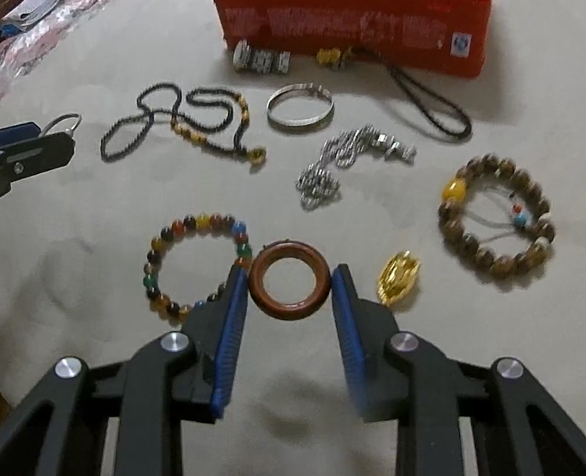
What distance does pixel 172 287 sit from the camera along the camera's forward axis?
7.30 inches

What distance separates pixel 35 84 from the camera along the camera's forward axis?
0.375 m

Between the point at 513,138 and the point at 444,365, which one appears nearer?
the point at 444,365

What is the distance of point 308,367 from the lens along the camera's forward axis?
0.511 ft

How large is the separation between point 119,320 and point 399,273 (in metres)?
0.151

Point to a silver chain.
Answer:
(347, 158)

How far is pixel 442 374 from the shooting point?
0.233ft

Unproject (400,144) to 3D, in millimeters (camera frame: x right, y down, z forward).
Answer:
(67, -57, 209)

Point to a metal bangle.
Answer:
[301, 109]

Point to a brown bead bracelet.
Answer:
(498, 216)

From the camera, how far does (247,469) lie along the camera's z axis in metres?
0.134

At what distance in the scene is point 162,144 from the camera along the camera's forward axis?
24.9 centimetres

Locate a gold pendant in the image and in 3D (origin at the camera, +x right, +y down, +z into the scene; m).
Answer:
(399, 277), at (0.051, 0.020, 0.165)

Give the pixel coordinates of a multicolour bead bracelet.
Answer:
[190, 262]

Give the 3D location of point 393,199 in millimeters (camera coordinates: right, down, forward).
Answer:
(57, -21, 196)

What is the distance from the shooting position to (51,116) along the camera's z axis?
31.1 centimetres

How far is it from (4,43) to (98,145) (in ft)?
7.435

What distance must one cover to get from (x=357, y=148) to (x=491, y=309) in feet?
0.414

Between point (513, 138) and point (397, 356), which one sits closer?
point (397, 356)

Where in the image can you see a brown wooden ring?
[287,306]

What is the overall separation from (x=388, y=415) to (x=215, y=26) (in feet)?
1.338

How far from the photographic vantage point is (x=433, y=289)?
0.166 m

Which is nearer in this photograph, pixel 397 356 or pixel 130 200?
pixel 397 356
